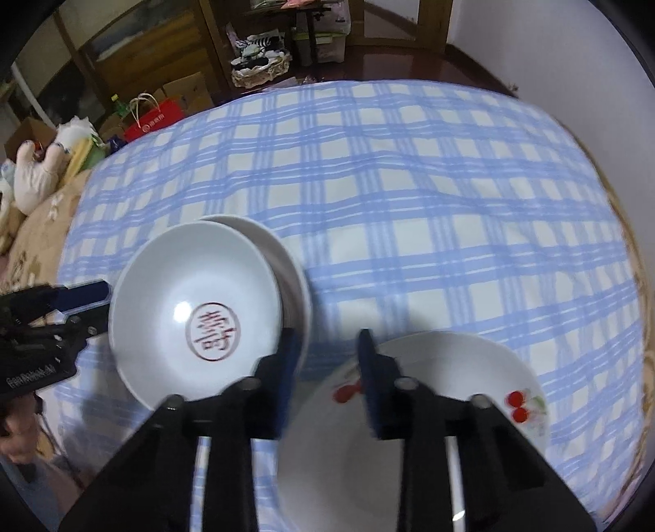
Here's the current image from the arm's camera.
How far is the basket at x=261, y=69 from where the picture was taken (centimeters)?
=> 79.9 cm.
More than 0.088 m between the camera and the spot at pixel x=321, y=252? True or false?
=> True.
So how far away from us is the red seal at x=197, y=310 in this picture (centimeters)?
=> 16.0 cm.
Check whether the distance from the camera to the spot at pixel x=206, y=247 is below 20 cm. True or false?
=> True.
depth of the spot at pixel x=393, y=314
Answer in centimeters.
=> 17.1 cm.
